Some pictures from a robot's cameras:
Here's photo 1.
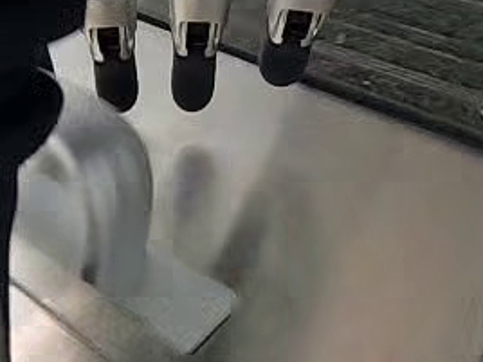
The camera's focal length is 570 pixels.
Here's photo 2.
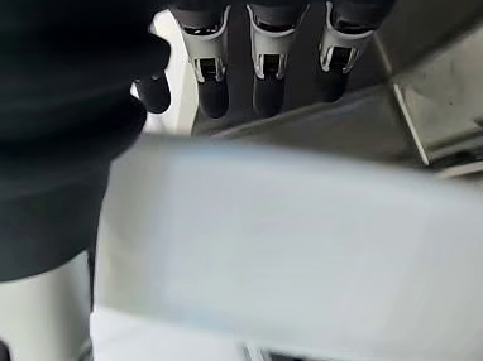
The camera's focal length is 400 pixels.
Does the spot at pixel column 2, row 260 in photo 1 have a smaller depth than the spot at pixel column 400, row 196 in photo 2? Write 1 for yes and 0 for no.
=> 1
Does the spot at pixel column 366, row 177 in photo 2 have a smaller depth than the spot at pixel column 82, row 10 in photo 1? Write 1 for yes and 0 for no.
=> 0
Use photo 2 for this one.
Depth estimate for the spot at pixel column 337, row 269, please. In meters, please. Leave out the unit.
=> 0.109
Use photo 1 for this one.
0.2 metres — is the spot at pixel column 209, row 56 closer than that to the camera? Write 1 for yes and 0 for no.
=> 1
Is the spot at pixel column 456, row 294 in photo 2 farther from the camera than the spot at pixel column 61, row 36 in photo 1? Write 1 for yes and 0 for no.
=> 1
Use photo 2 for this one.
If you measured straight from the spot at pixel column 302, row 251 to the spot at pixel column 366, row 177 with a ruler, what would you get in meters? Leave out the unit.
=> 0.026
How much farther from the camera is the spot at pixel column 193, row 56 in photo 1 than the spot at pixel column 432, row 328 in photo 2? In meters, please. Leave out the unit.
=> 0.044
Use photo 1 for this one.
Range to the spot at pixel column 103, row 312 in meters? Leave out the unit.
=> 0.121
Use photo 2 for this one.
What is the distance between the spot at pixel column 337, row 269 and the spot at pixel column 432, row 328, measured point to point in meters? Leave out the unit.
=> 0.032
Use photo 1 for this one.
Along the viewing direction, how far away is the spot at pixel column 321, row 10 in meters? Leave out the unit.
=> 0.151
